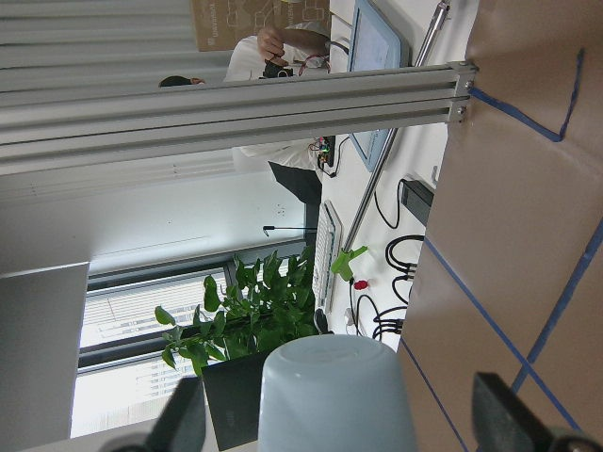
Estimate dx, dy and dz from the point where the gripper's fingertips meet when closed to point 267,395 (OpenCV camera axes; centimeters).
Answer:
(-2.6, 0.9, 1.2)

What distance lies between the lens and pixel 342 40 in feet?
3.467

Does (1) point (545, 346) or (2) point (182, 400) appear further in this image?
(1) point (545, 346)

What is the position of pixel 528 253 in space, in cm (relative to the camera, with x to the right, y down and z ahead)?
(24.1, 3.0, 47.0)

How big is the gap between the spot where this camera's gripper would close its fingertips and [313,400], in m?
0.011

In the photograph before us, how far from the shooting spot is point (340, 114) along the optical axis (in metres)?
0.474

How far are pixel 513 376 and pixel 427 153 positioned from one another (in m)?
0.395

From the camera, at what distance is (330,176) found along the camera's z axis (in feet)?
4.252

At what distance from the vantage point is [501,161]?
484 millimetres

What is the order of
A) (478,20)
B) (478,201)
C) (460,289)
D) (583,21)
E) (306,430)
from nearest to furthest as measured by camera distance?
(306,430)
(583,21)
(478,20)
(478,201)
(460,289)

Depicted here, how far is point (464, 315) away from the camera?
60.6cm

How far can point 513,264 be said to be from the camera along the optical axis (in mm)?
494

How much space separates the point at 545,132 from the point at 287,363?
0.371 metres

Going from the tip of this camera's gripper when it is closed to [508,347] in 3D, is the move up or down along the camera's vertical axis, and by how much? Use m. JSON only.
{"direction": "down", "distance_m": 0.088}

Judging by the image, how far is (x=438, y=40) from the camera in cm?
68.1

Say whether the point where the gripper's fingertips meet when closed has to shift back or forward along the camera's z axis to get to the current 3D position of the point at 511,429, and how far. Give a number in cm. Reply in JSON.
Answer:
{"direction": "back", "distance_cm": 4.3}

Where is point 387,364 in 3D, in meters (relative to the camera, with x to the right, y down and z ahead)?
(0.033, 0.055, 0.173)

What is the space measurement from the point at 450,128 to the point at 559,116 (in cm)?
16.6

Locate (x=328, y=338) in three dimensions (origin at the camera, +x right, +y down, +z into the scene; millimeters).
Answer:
(11, 49, 192)

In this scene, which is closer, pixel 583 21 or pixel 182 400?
pixel 182 400

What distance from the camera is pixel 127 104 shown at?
408 mm

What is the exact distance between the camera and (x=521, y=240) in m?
0.476

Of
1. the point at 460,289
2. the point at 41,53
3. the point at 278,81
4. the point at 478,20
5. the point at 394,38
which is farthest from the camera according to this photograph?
the point at 41,53

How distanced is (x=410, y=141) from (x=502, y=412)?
74.0 cm

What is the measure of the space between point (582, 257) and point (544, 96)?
156 mm

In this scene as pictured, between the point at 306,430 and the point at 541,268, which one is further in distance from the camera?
the point at 541,268

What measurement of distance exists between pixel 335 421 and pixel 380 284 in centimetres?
93.8
